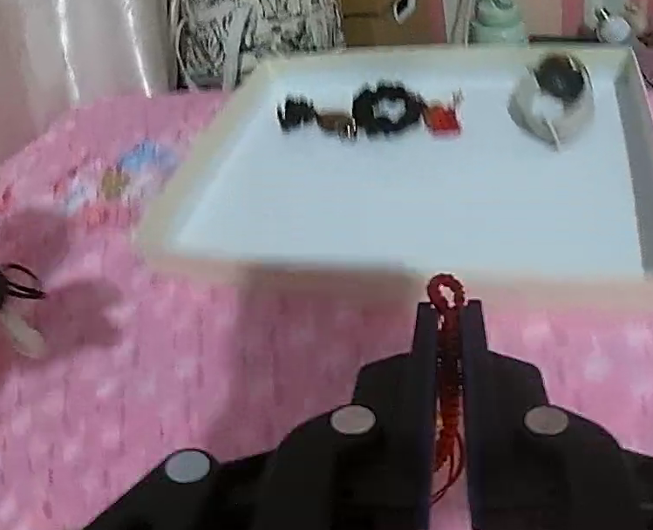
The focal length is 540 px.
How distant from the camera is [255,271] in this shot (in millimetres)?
312

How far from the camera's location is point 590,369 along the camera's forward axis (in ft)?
0.775

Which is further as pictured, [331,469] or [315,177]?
[315,177]

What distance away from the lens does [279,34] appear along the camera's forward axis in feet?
2.288

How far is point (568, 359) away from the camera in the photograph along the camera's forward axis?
0.801 feet

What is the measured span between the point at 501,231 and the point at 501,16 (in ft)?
2.415

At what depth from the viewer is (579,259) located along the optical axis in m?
0.280

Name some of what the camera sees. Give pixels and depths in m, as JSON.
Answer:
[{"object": "white tray", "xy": [651, 162], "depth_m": 0.280}]

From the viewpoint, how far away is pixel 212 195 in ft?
1.340

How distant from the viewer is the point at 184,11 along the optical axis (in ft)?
2.315

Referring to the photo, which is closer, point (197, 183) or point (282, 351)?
point (282, 351)

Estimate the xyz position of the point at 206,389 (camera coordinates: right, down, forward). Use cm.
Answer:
(-6.9, 7.0, 29.3)

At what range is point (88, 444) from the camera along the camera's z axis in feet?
0.931

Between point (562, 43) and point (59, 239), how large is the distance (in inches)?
37.18

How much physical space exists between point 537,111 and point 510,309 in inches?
6.66

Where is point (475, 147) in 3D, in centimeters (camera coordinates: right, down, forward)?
(10.5, -8.3, 36.4)

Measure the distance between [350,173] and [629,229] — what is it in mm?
196
